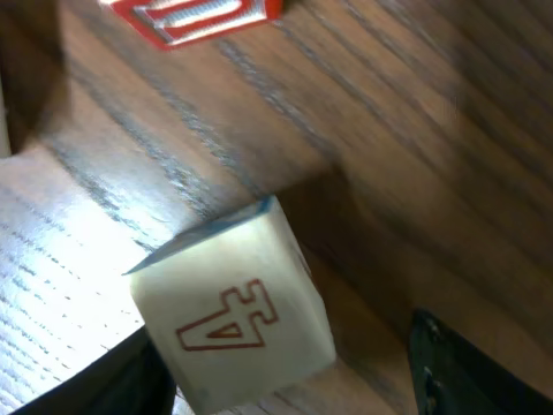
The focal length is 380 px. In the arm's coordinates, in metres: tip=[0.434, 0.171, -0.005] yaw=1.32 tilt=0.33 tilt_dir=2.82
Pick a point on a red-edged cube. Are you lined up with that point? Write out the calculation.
Red-edged cube: pixel (195, 17)
Spot straight below the gripper: (288, 343)
Gap right in the image ≈ -0.019 m
Gap up in the image ≈ 0.076 m
Image right, in the arm's axes = (cos(yaw), sin(yaw)) = (cos(1.32), sin(1.32)) = (0.248, 0.969)
Image up, in the arm's axes = (-sin(yaw), cos(yaw)) = (-0.969, 0.248)
Move = gap right * image right + gap up * image up = -0.019 * (0.248, 0.969) + 0.076 * (-0.969, 0.248) = (-0.078, 0.000) m
Goal = tip + move = (0.434, 0.171) + (-0.078, 0.000) = (0.356, 0.171) m
Distance to move = sqrt((-0.078)^2 + 0.000^2) = 0.078 m
Lined up (within 0.02 m)? 0.078 >= 0.02, so no
